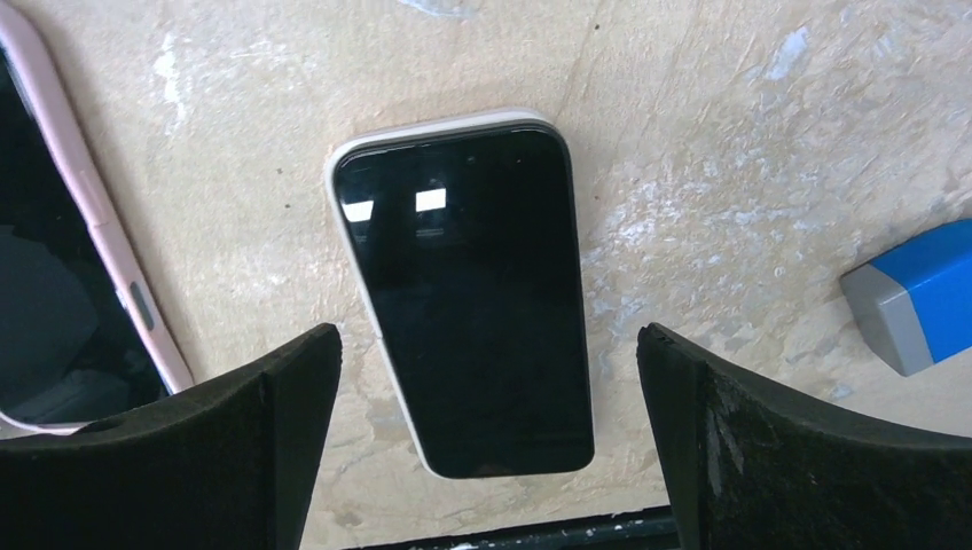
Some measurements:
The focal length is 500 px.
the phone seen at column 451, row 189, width 2.9 in
